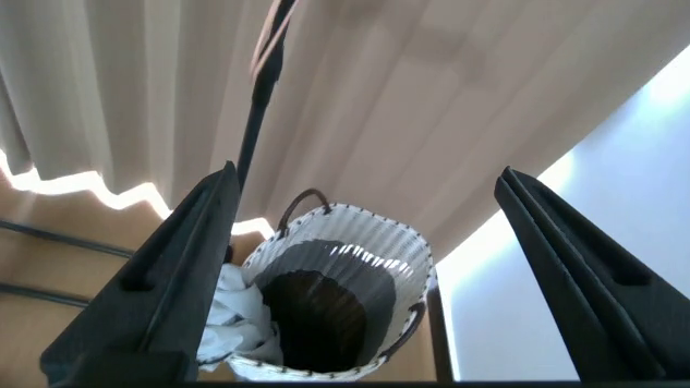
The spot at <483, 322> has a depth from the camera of 101.7 cm.
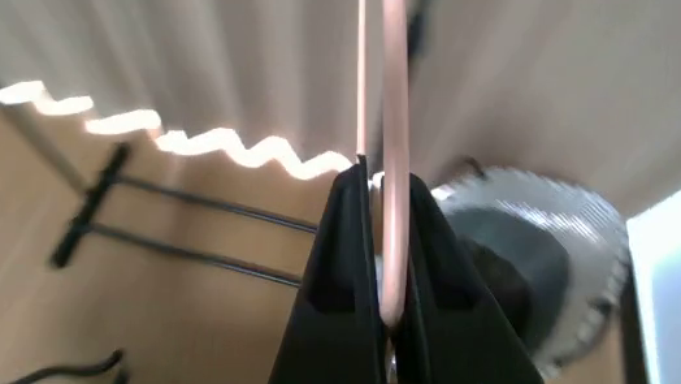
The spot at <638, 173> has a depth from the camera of 101.3 cm.
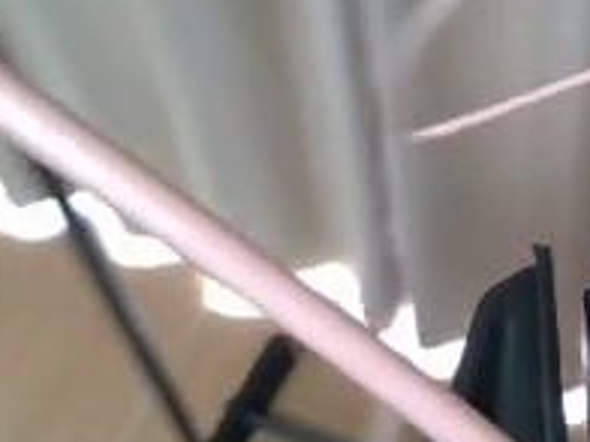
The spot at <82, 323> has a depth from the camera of 130.3 cm.
